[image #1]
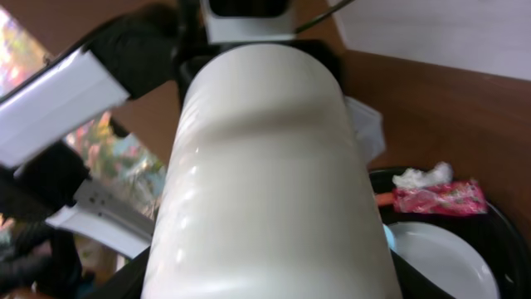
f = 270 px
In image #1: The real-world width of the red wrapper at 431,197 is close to 48 millimeters.
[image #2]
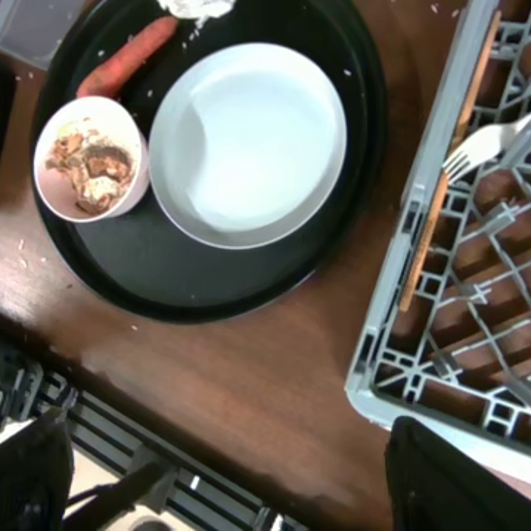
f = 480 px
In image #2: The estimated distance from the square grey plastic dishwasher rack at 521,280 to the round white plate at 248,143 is 252 millimeters.
